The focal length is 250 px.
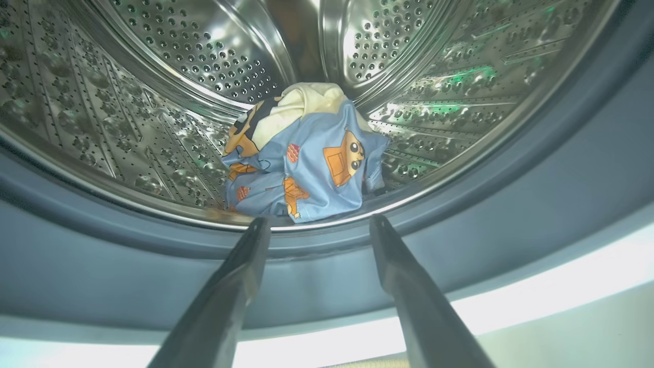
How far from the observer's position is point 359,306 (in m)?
0.16

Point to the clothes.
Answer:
(306, 159)

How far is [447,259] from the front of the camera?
0.15 meters

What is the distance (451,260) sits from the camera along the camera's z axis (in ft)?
0.47

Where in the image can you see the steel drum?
[168,76]

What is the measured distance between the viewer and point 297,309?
0.531 feet
